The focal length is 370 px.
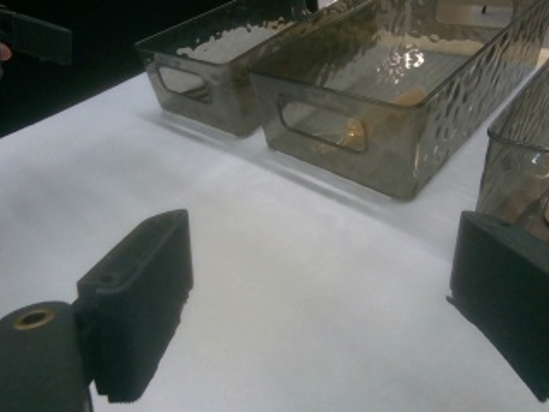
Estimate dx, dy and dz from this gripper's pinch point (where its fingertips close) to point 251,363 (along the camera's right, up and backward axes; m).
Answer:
(-0.025, -0.077, -0.087)

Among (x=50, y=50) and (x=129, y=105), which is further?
(x=129, y=105)

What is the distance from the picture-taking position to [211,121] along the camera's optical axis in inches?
15.29

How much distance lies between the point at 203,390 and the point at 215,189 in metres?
0.168

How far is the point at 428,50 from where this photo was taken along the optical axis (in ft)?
1.445

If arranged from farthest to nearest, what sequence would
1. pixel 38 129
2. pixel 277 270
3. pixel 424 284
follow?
pixel 38 129 > pixel 277 270 > pixel 424 284

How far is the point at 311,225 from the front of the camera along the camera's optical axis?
26.6cm

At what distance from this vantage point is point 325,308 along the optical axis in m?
0.215

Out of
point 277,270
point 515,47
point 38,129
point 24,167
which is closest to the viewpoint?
point 277,270

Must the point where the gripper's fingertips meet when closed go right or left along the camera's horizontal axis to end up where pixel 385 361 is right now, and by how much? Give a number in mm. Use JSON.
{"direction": "right", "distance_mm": 43}

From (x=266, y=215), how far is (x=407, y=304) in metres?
0.121

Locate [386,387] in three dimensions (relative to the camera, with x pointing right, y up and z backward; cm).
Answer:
(5.4, -8.7, -17.7)

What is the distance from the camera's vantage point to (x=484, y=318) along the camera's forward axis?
84 mm

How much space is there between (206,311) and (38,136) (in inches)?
14.56

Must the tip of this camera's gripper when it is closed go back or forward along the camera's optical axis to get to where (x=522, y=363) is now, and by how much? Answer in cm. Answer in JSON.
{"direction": "back", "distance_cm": 3.9}

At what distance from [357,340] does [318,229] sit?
0.087 metres

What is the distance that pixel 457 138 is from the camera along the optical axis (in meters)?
0.282

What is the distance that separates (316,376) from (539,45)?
1.231 feet

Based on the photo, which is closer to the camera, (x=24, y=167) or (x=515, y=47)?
(x=515, y=47)

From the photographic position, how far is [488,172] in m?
0.196

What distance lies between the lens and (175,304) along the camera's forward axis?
3.35 inches

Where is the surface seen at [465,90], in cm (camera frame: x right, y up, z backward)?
(13.5, 8.2, -25.7)

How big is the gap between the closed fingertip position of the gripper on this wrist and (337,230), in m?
0.149

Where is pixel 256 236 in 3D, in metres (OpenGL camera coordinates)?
(-0.013, -0.022, -0.270)

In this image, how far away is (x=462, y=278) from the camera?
0.092 metres

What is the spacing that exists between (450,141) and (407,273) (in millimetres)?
116

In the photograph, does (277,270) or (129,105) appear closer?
(277,270)
